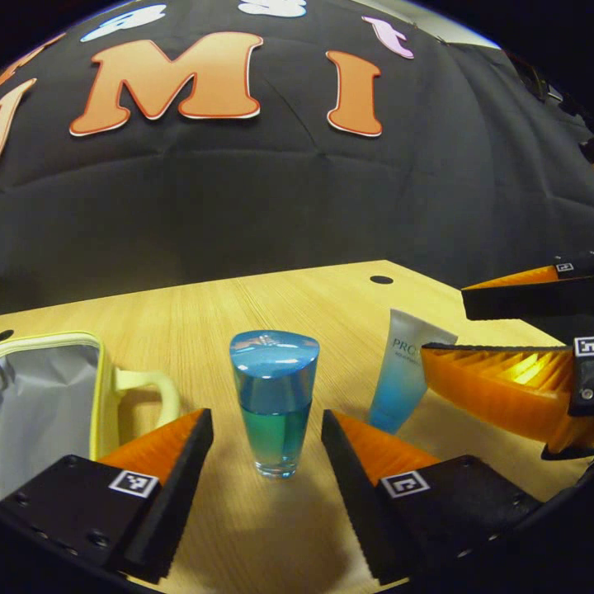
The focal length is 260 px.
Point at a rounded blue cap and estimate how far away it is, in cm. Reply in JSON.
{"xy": [275, 402], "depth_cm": 10.3}
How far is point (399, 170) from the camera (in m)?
0.540
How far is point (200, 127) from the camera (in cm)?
37.6
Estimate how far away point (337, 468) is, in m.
0.098
